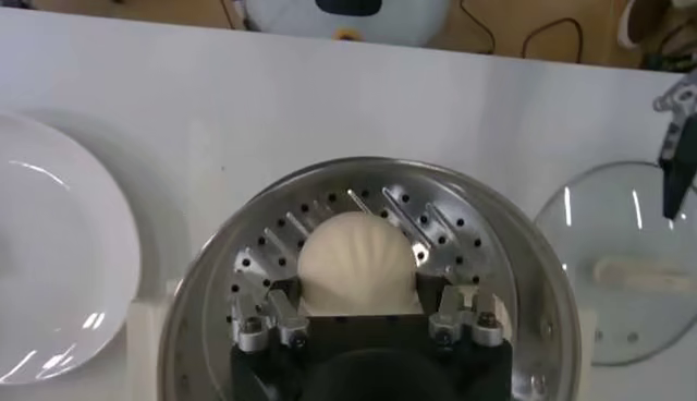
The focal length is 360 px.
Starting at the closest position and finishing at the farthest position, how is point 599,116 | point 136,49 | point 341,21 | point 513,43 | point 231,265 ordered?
point 231,265 < point 136,49 < point 599,116 < point 341,21 < point 513,43

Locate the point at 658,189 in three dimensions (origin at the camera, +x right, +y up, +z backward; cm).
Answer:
(42.9, 2.5, -49.5)

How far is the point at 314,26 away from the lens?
90.2 cm

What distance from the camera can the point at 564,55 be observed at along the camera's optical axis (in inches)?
44.84

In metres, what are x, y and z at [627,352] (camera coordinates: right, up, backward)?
(0.389, -0.204, -0.498)

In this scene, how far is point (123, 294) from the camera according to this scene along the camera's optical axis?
426mm

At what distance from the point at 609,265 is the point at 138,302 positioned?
0.519 metres

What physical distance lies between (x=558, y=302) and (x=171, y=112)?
436mm

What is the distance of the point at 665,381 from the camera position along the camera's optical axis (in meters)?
0.519

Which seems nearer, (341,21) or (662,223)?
(662,223)

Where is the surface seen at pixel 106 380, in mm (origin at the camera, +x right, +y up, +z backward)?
(-316, -224, -458)

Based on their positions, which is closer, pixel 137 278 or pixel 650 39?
pixel 137 278

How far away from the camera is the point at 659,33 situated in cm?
111.7

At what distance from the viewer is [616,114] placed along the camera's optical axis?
48.3 centimetres

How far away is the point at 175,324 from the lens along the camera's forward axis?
0.237 m

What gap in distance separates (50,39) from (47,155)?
5.03 inches

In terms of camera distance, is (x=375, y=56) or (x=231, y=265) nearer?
(x=231, y=265)

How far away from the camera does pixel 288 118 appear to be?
0.437 metres

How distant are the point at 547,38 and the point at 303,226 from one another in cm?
119.3

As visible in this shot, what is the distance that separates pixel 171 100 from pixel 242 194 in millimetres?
136

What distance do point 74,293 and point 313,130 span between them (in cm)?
35.2

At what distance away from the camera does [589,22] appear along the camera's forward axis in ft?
3.726

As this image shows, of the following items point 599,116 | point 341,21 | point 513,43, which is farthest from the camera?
point 513,43
